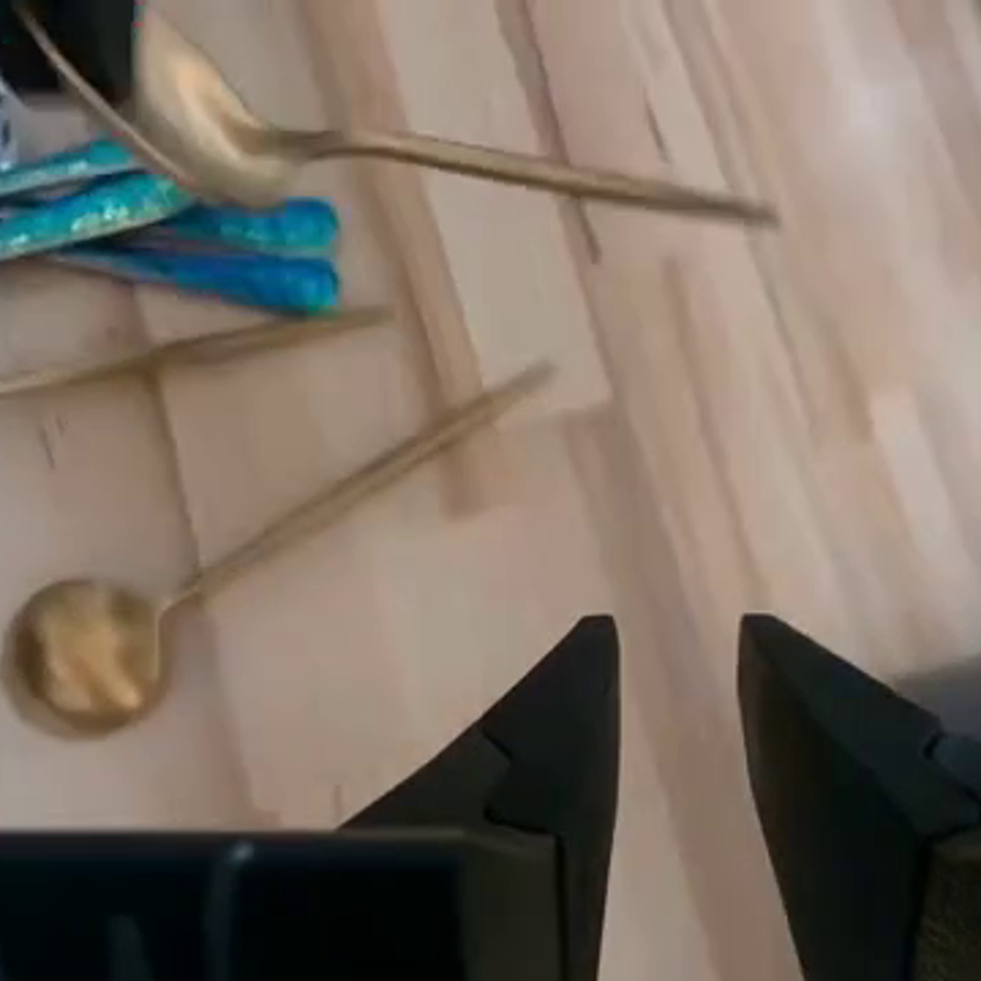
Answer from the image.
**how far is the gold handle at (211, 350) off the gripper centerline, left or right?
Options: left: 0.127 m | right: 0.127 m**
left: 0.127 m

**how far is the gold spoon at (83, 655) off the gripper centerline, left or right?
Options: left: 0.144 m | right: 0.144 m**
left: 0.144 m

**Along the gripper's forward direction, how far do the fingertips have left to the gold handle at (211, 350)?
Options: 0.160 m | 0.076 m**
0.160 m

**what's the forward distance to the gold spoon at (83, 655) from the fingertips along the approach axis
Options: 0.099 m | 0.796 m | 0.198 m | 0.397 m**
0.099 m

**How far is the gold spoon at (83, 655) displaced vertically from the end effector's aim, in the end effector frame?
Options: down: 0.061 m | up: 0.061 m**
down: 0.061 m

